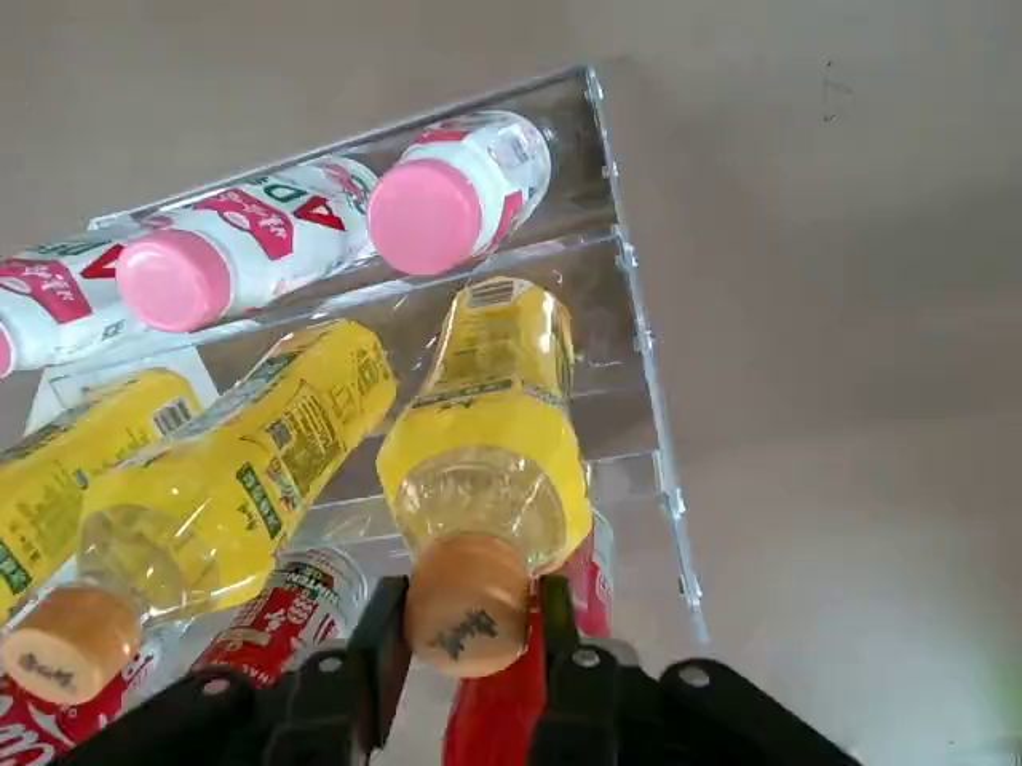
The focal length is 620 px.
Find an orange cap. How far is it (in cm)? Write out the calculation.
Position in the image: (80, 637)
Edges: (36, 606), (109, 680)
Span in the image = sqrt((109 - 36)^2 + (680 - 606)^2) = 104 px
True span ≈ 2.9 cm
Depth = focal length * true span / span in the image = 620 * 2.9 / 104 = 17.3 cm
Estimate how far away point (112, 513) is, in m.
0.199
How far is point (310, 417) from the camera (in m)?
0.274
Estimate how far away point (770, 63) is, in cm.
35.2
